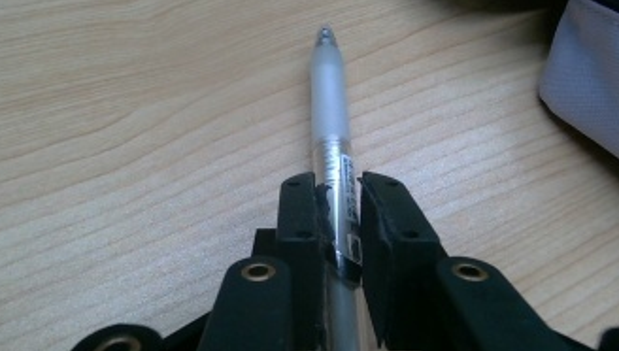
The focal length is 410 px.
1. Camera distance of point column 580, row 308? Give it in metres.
~0.111 metres.
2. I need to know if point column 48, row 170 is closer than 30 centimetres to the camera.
Yep.
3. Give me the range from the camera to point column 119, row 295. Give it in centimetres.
~10.8 centimetres.
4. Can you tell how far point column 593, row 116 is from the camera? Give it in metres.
~0.129 metres.
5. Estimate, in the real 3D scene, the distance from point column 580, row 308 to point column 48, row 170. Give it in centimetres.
~16.2 centimetres.
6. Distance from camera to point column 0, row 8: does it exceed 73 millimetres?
Yep.
